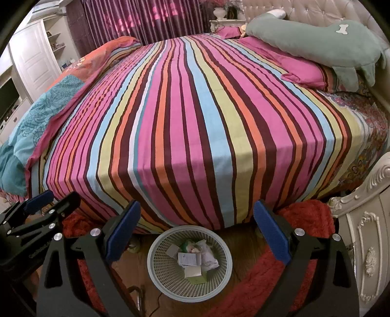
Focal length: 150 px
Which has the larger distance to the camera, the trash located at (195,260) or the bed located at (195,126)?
trash
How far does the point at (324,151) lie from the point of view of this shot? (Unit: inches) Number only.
9.2
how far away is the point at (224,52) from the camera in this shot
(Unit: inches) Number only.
21.9
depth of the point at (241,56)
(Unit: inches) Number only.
20.3
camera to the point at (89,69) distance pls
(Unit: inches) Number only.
22.9
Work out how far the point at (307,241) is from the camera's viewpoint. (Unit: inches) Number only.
2.2
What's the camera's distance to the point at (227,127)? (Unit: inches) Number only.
10.4
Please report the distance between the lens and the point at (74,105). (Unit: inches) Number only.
19.4
